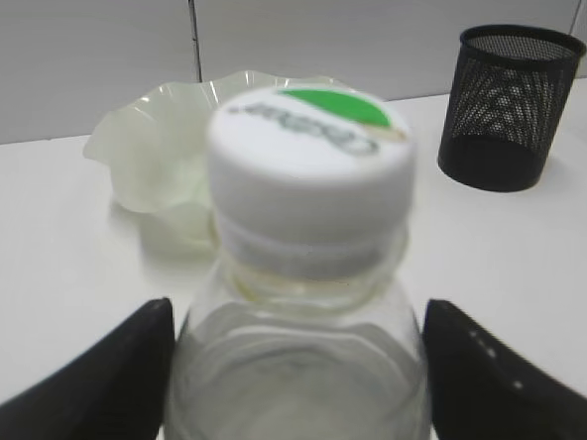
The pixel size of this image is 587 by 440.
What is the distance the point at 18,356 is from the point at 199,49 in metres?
0.282

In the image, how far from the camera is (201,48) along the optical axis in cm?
41.4

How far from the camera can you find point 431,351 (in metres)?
0.112

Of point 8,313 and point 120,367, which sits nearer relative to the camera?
point 120,367

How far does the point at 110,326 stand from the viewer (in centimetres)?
24.9

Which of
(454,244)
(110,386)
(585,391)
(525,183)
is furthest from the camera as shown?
(525,183)

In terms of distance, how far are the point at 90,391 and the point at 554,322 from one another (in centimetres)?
23.9

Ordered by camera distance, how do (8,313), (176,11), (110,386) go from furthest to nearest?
(176,11) → (8,313) → (110,386)

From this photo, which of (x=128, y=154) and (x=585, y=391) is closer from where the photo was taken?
(x=585, y=391)

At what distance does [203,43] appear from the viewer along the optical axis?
413mm

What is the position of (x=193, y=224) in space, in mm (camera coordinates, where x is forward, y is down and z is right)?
(269, 2, -55)

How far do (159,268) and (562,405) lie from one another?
239 mm

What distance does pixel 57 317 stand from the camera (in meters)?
0.253

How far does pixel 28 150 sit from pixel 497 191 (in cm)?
36.7

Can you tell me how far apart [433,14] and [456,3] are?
0.080 ft

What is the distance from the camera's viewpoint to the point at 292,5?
16.48 inches

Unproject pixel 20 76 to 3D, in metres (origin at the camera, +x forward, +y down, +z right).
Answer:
(0.384, -0.114, -0.217)

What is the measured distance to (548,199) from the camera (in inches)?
13.38

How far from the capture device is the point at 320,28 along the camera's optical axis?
437 millimetres

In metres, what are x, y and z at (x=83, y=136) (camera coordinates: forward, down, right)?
(0.419, -0.072, -0.181)

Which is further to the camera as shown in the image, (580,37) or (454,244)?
(580,37)

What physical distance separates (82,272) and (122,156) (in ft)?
0.260

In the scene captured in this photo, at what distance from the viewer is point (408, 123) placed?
1.440ft
